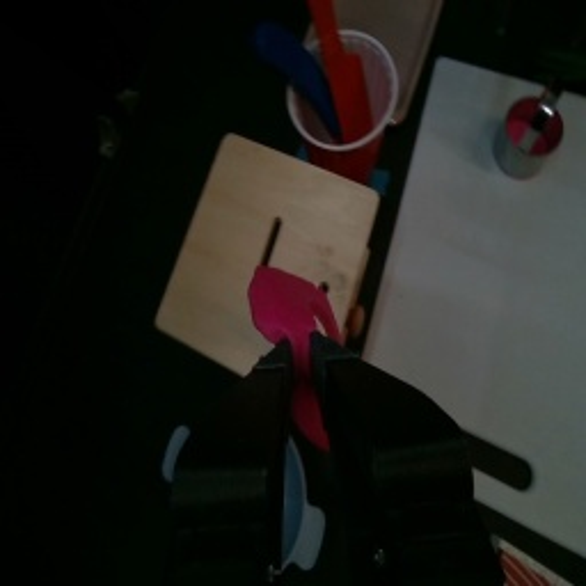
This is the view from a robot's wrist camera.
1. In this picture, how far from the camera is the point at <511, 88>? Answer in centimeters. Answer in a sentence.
Measured from the camera, the point at <511, 88> is 45.5 centimeters away.
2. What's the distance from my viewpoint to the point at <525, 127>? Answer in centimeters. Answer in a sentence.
The distance from the camera to the point at <525, 127> comes out to 40.7 centimeters.
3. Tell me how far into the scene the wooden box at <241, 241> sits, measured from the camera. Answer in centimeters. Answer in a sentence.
The wooden box at <241, 241> lies at roughly 31.7 centimeters from the camera.
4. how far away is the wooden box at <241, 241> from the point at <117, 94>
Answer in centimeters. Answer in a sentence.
The Euclidean distance from the point at <117, 94> to the wooden box at <241, 241> measures 39.1 centimeters.
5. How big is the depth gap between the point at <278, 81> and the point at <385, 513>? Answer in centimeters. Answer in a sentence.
From the camera, the point at <278, 81> is more distant than the point at <385, 513> by 44.3 centimeters.
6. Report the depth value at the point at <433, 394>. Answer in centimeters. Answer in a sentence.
In this image, the depth of the point at <433, 394> is roughly 38.0 centimeters.
